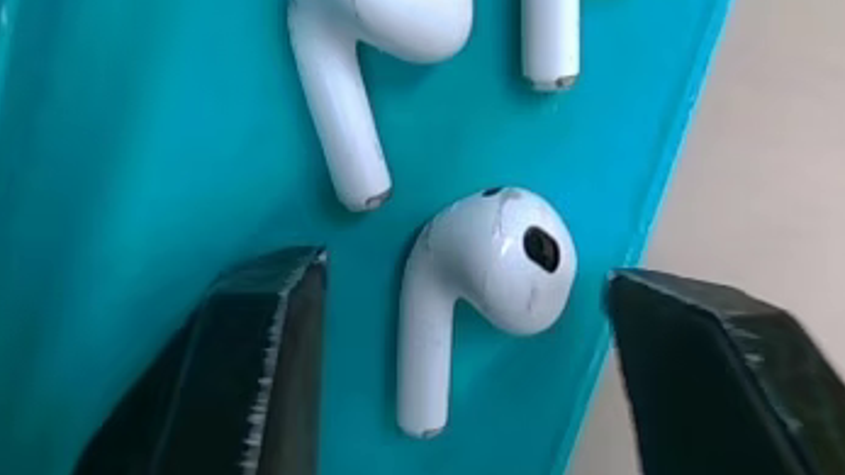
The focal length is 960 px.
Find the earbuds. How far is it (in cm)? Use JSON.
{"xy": [488, 269], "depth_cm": 9.9}
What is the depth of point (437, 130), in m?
0.103
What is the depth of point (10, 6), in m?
0.074
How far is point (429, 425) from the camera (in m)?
0.108
